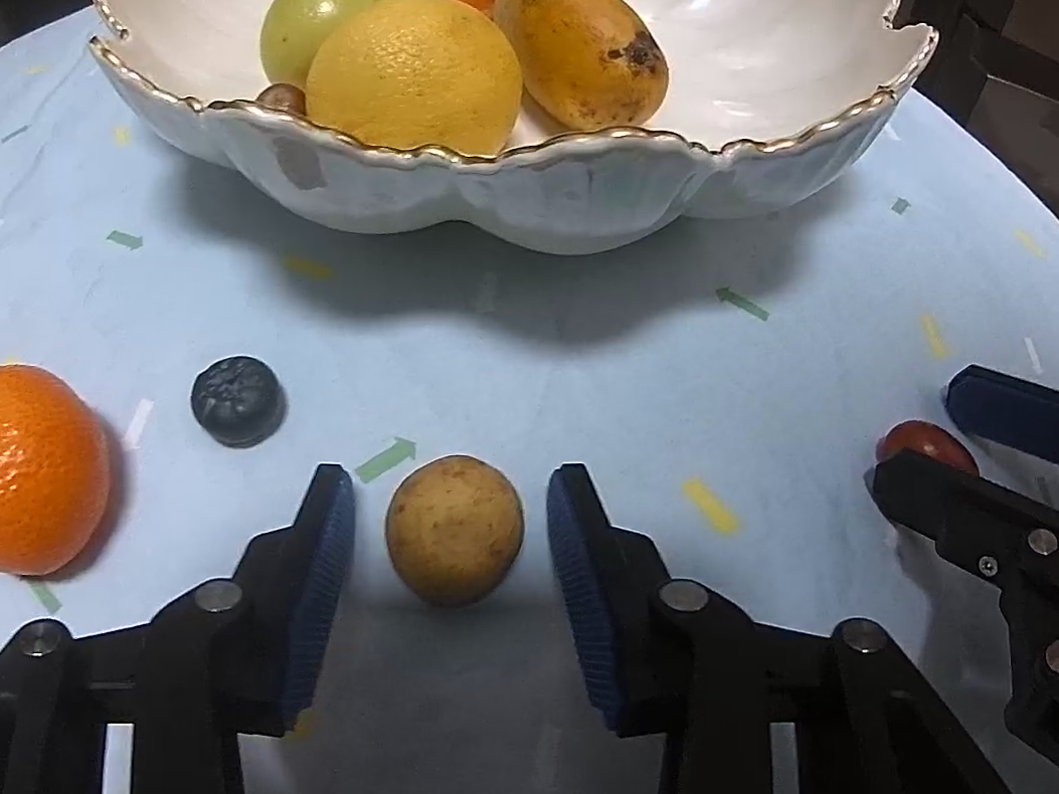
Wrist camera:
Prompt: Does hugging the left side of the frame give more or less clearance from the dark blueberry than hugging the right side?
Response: less

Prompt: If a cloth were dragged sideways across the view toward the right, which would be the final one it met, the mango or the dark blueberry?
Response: the mango

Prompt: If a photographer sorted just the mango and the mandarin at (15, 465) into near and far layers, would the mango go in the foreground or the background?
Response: the background

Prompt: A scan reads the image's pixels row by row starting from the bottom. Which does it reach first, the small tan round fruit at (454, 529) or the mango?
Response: the small tan round fruit

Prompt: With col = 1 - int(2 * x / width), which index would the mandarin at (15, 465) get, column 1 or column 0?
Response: column 1

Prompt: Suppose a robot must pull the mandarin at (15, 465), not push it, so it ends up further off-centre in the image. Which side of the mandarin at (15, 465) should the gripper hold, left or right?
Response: left

